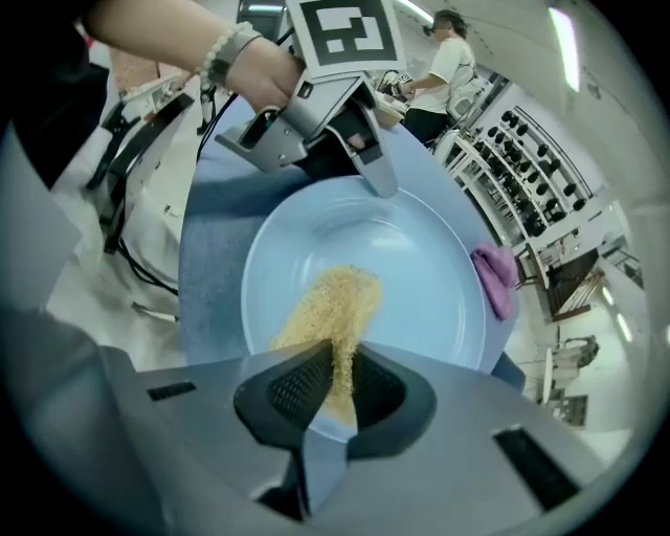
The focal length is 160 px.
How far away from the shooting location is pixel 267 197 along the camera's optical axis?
0.527 ft

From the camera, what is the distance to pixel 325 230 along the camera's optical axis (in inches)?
6.16

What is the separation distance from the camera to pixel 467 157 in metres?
1.60

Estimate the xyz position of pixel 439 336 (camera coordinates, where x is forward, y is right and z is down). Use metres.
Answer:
(0.152, 0.112, 0.083)

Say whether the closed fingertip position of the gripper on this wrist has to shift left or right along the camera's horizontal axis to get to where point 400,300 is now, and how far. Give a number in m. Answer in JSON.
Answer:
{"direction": "right", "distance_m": 0.071}

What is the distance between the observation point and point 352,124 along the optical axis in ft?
0.33

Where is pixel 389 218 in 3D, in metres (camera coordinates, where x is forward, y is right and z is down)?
(0.193, 0.064, -0.058)

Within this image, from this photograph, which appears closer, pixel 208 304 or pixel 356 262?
pixel 208 304

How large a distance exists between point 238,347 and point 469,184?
11.172 feet

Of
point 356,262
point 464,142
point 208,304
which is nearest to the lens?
point 208,304

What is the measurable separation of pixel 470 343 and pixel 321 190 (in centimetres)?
23.1

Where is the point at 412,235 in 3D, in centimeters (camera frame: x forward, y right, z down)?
(19.7, 9.7, -3.8)

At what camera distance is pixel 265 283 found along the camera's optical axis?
4.40 inches

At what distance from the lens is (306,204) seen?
0.444ft

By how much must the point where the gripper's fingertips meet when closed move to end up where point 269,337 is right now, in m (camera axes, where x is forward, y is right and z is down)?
(0.011, -0.051, 0.009)

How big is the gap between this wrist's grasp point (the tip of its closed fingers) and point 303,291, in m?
0.05

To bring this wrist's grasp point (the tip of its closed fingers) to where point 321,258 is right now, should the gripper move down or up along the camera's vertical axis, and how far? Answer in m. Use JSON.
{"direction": "up", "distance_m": 0.058}

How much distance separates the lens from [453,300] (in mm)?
174

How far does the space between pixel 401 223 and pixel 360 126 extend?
0.13 metres

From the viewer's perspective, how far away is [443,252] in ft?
0.64

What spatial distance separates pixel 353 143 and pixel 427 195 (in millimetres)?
228

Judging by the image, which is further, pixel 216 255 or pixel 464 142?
pixel 464 142

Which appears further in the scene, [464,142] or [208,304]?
[464,142]

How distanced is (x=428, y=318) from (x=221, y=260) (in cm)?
22.0

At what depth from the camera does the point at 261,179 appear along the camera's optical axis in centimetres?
16.8

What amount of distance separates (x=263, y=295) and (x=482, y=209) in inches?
143.81

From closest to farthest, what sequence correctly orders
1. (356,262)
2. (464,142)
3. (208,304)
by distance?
(208,304), (356,262), (464,142)
